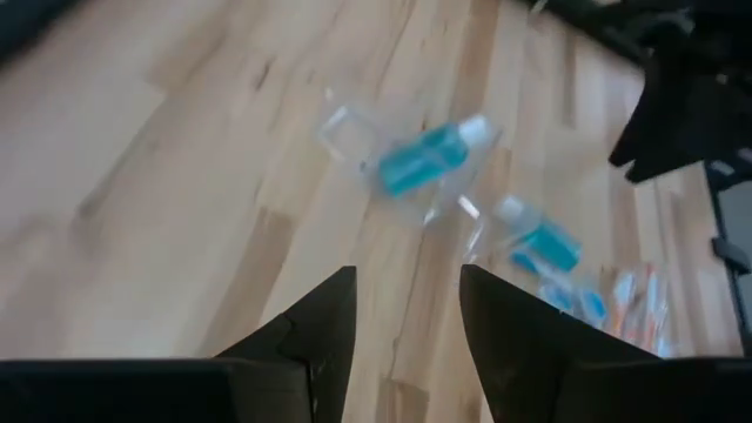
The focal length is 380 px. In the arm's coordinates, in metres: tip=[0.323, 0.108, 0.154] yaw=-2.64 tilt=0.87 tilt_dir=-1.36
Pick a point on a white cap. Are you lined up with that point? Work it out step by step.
White cap: pixel (510, 207)
Where the gripper would land if it went straight down: (312, 354)
Offset right in the image ≈ 0.185 m
Offset up in the image ≈ 0.146 m
Image right, in the arm's axes = (cos(yaw), sin(yaw)) = (cos(-2.64), sin(-2.64)) = (-0.877, -0.481)
Image up, in the arm's axes = (-sin(yaw), cos(yaw)) = (0.481, -0.877)
Move = offset right × image right + offset up × image up = 0.185 × (-0.877, -0.481) + 0.146 × (0.481, -0.877) = (-0.092, -0.217) m
Goal = tip + move = (0.323, 0.108) + (-0.092, -0.217) = (0.231, -0.109) m
Length of the move = √((-0.092)² + (-0.217)²) = 0.236 m
Lined up (within 0.02 m)? 0.236 ≥ 0.02, so no
